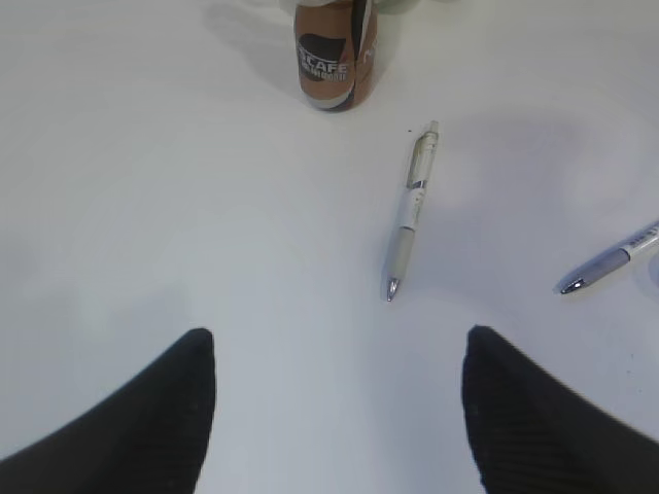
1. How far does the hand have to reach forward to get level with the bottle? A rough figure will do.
About 24 cm
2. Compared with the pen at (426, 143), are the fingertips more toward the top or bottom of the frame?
Bottom
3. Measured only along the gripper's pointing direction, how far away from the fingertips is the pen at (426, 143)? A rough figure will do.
About 28 cm
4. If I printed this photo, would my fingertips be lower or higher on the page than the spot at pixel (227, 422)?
Higher
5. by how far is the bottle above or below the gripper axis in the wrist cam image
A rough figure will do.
Up by 7 cm
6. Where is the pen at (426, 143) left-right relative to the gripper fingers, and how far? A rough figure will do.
Right by 7 cm
